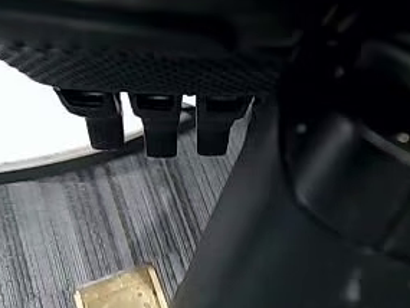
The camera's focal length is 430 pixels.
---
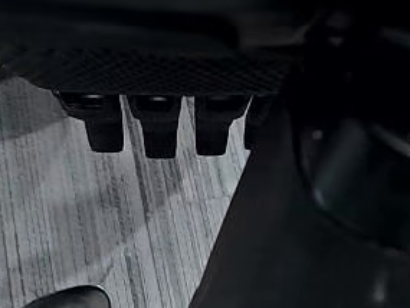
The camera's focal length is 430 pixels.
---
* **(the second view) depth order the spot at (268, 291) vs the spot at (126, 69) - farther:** the spot at (126, 69)
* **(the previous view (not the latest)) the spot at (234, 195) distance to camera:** 0.063 m
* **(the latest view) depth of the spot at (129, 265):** 0.634 m
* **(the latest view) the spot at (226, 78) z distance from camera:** 0.079 m
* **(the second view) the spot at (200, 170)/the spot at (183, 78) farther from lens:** the spot at (200, 170)
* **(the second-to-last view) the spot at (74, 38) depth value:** 0.069 m
